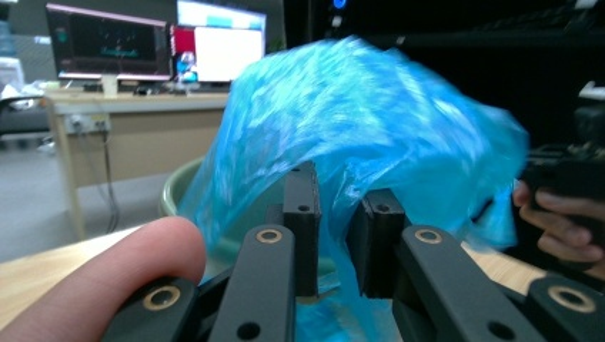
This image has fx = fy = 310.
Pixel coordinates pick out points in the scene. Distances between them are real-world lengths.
straight-line distance point 46,66 to point 117,49: 2.50 m
farther of point 154,96 and point 231,71: point 231,71
point 591,240 distance to camera: 0.26 m
more remote of point 194,111 and point 46,66: point 46,66
distance camera to point 241,54: 2.16 m
camera-to-point 117,49 distance: 1.76 m
range point 194,111 to point 154,96: 0.21 m
